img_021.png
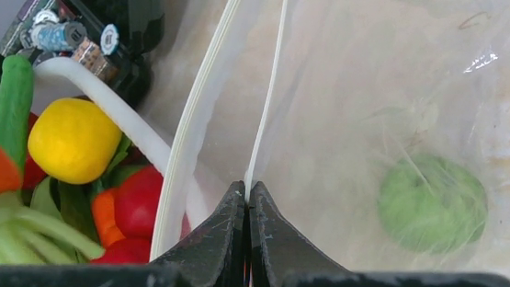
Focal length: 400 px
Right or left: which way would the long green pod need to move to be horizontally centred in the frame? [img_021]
right
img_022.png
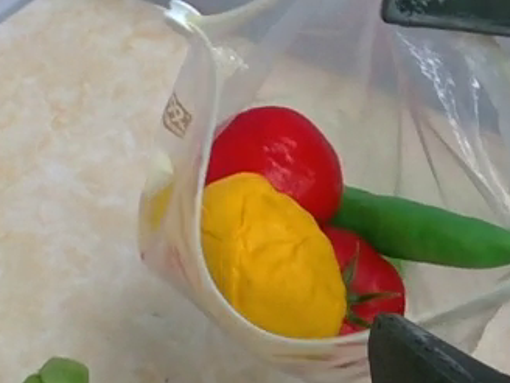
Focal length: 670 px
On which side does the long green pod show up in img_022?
right
